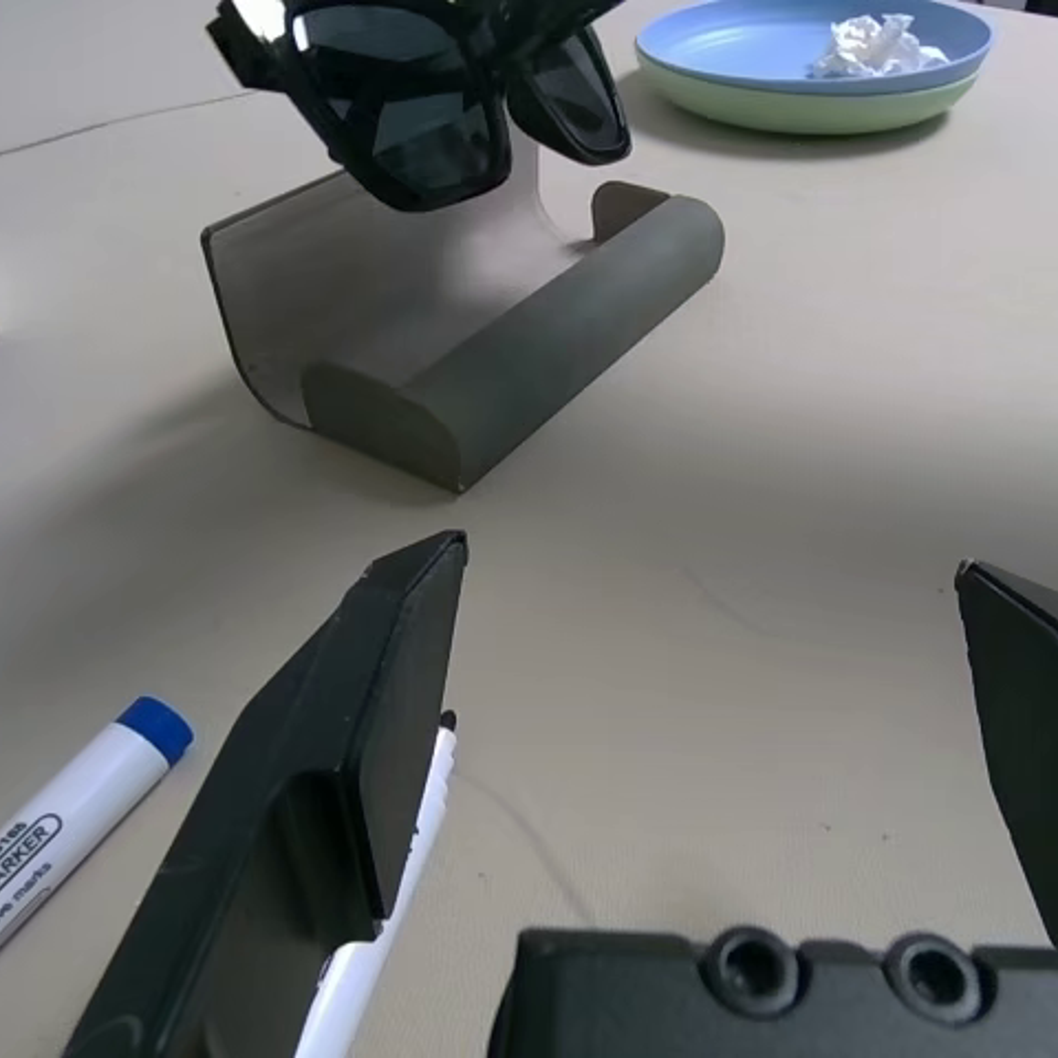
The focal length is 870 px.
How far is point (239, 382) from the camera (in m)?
0.281
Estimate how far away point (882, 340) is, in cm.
30.2
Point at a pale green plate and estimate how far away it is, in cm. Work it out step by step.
Location: (812, 111)
Edge pixels: (657, 89), (948, 108)
Apparent size = √((948 - 657)² + (108 - 89)²) = 292 px
Actual size ≈ 15.1 cm
Depth = focal length · actual size / apparent size = 870 · 15.1 / 292 = 45.0 cm
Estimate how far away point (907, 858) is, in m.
0.168
